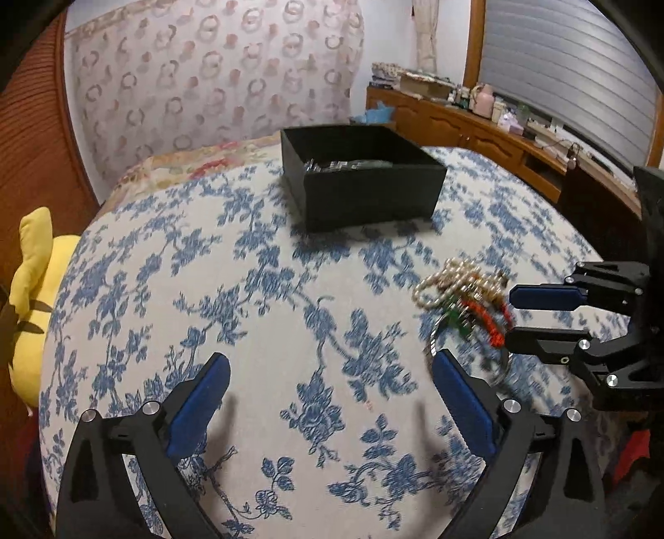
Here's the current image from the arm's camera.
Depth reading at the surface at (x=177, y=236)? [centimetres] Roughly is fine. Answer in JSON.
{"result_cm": 21}

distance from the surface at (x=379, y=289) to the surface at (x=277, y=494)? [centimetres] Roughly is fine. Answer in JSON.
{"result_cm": 14}

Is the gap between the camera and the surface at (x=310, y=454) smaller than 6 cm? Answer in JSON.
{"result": false}

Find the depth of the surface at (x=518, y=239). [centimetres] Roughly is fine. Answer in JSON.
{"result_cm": 23}

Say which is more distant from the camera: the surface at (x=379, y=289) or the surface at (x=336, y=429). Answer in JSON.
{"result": "surface at (x=379, y=289)"}

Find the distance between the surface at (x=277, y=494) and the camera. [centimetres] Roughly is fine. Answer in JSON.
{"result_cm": 9}

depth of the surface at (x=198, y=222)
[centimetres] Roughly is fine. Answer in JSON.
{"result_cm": 22}

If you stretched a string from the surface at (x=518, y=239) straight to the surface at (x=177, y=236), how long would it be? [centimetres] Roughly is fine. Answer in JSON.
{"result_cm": 35}

